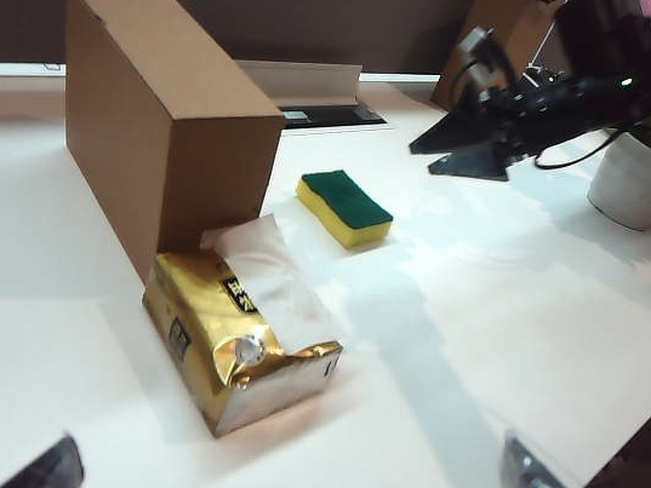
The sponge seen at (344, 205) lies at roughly 631 mm from the camera.
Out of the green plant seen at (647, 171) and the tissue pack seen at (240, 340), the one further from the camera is the green plant.
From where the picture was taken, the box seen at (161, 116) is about 381 mm away.
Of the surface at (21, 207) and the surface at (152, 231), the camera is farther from the surface at (21, 207).
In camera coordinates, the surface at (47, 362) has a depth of 400 mm.
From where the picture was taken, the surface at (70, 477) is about 92 mm away.
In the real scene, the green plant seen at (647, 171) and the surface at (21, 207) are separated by 834 mm, point to point.
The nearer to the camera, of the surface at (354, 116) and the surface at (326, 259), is the surface at (326, 259).
